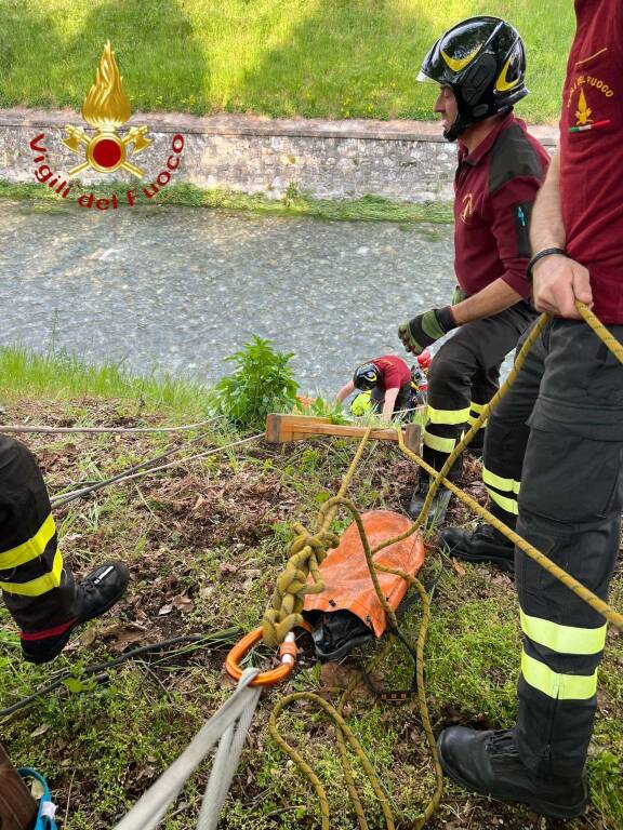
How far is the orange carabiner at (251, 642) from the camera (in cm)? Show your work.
Edge pixels: (226, 656), (297, 656)
Real size ≈ 14.6 cm
Size in the image = 297 − 226 = 71 px
Focal length ≈ 640 px
Depth = focal length × real size / size in the image = 640 × 14.6 / 71 = 131.6 cm
